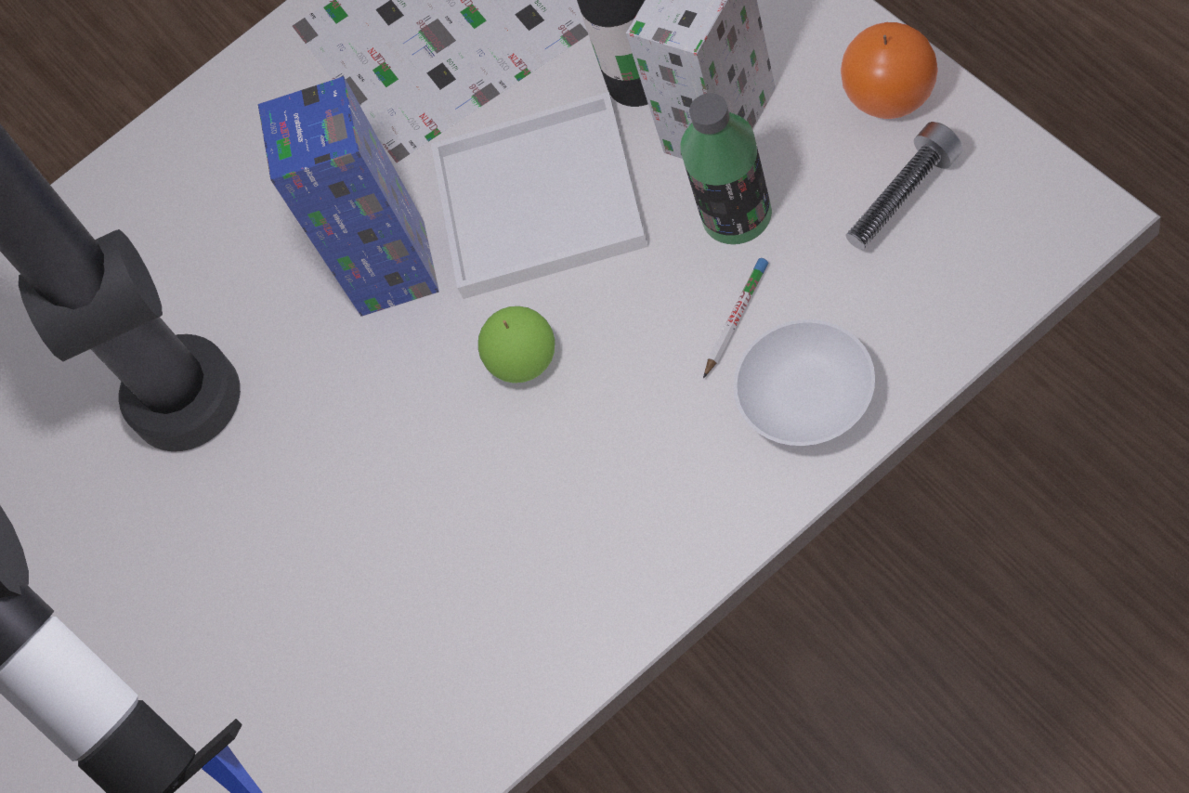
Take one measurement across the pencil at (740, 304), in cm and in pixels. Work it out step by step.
Real size ≈ 11.7 cm
Opposite edges: (703, 378), (764, 259)
Size in the image = √((764 − 703)² + (378 − 259)²) = 134 px
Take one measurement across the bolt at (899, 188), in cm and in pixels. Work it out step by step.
Real size ≈ 12.8 cm
Opposite edges: (852, 243), (951, 130)
Size in the image = √((951 − 852)² + (243 − 130)²) = 150 px
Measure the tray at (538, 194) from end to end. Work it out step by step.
Real size ≈ 16.8 cm
Opposite edges: (445, 221), (628, 169)
Size in the image = √((628 − 445)² + (221 − 169)²) = 190 px
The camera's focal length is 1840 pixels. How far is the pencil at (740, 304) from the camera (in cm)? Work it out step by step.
Depth = focal length × real size ÷ size in the image = 1840 × 11.7 ÷ 134 = 160.7 cm
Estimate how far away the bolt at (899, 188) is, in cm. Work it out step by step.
Depth = focal length × real size ÷ size in the image = 1840 × 12.8 ÷ 150 = 157.0 cm
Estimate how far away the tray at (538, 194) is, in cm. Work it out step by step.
Depth = focal length × real size ÷ size in the image = 1840 × 16.8 ÷ 190 = 162.7 cm
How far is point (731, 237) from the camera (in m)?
1.55
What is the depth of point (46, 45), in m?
2.84
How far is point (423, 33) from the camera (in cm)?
173.9
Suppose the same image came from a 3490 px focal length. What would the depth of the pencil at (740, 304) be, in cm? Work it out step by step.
Depth = focal length × real size ÷ size in the image = 3490 × 11.7 ÷ 134 = 304.7 cm
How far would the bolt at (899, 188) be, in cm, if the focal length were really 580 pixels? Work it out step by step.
Depth = focal length × real size ÷ size in the image = 580 × 12.8 ÷ 150 = 49.5 cm
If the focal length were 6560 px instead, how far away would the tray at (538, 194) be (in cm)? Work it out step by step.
Depth = focal length × real size ÷ size in the image = 6560 × 16.8 ÷ 190 = 580.0 cm
